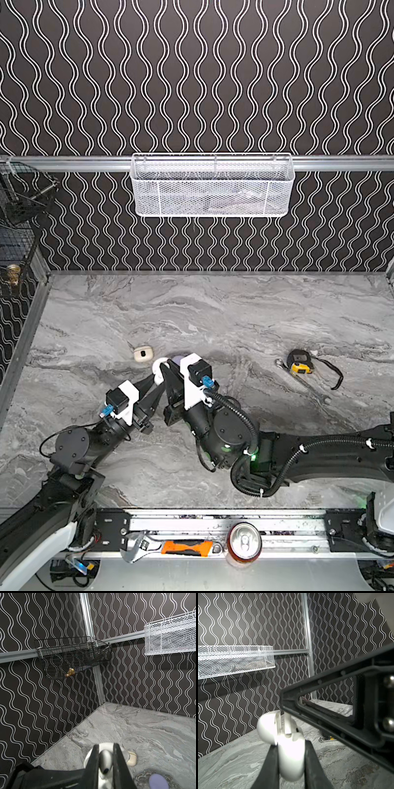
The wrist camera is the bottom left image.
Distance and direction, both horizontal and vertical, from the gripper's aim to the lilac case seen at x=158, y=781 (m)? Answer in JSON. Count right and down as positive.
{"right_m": 0.146, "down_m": 0.261}

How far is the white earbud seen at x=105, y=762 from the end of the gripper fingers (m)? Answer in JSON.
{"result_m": 0.023}

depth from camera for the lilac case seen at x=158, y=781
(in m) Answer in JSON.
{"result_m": 0.299}

